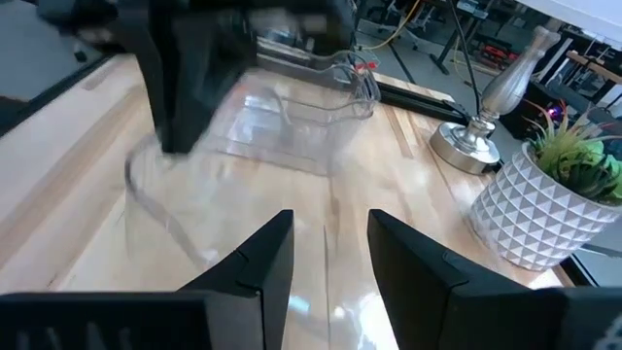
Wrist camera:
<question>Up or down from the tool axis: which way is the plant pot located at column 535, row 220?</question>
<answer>down</answer>
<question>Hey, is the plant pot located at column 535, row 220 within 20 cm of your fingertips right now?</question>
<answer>no</answer>
